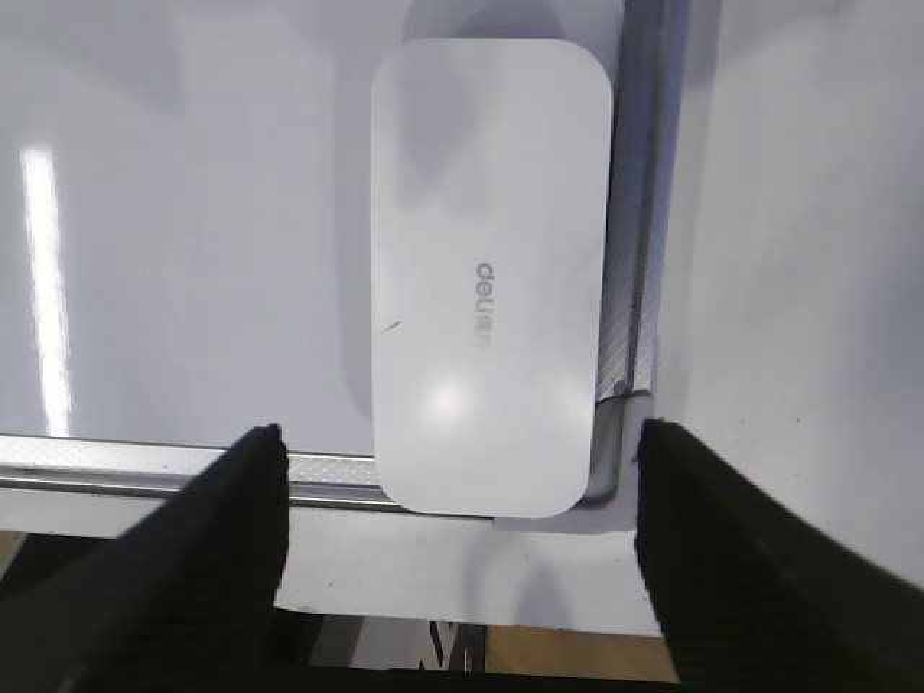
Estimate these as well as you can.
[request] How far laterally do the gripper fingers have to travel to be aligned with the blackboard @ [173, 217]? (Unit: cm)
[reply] About 8.7 centimeters to the left, I think.
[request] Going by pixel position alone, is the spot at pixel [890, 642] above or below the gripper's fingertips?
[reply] The spot at pixel [890, 642] appears below the gripper's fingertips in the image.
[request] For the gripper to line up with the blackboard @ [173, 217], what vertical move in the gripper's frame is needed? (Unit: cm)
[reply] 1.0 centimeters up in the wrist view.
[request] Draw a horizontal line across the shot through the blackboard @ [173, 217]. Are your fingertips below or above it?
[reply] In the shot, the fingertips are below the blackboard @ [173, 217].
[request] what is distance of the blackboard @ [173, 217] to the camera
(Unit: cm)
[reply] About 22.5 centimeters from the camera.
